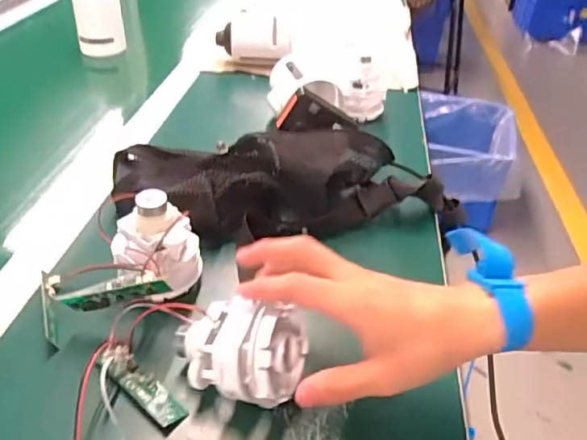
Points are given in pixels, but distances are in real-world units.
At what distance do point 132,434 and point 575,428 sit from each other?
3.689 feet

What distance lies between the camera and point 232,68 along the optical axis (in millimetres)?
903

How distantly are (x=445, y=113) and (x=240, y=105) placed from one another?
1653 millimetres

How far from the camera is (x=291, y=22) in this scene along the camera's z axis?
1.48 meters

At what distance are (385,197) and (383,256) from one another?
2.41 inches

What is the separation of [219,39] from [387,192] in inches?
19.35

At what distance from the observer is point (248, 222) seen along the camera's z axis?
507mm

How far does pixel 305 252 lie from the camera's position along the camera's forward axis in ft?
1.18

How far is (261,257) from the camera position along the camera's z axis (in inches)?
14.45

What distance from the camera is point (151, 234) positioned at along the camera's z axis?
41.2cm

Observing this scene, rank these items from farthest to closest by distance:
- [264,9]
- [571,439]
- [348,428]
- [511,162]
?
[511,162] → [264,9] → [571,439] → [348,428]

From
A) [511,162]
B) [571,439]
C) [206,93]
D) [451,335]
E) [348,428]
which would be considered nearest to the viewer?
[451,335]

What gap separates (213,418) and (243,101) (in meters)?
0.57

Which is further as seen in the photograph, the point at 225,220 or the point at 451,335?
the point at 225,220

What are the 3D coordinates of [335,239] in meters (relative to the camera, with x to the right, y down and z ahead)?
(0.041, 0.020, 0.535)

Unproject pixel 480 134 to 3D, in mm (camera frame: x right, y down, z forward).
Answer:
(752, -347, 2209)

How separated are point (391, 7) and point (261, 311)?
1.29 m

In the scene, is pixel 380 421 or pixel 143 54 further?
pixel 143 54

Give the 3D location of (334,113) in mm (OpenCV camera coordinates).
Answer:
(44, -117, 590)

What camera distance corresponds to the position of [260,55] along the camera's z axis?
0.89 meters

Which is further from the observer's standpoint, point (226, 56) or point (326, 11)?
point (326, 11)

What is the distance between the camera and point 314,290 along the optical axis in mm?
328

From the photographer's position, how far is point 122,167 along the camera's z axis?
0.55m
